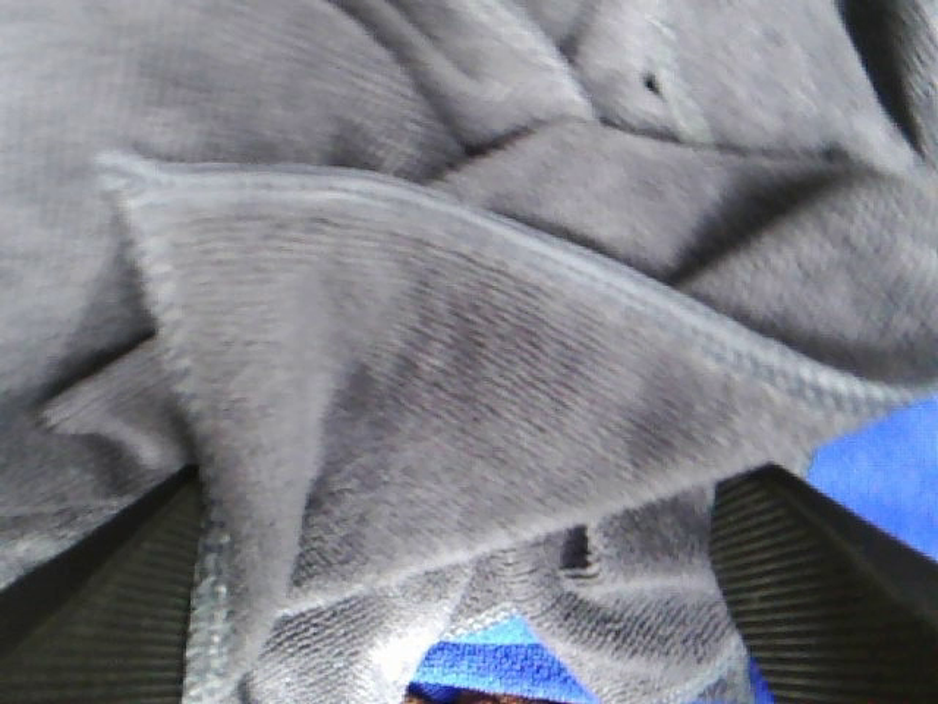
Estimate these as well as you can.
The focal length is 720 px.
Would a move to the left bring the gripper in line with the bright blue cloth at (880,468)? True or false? False.
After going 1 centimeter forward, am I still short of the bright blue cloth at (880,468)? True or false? True.
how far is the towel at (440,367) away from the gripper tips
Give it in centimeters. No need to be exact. 3 centimeters.
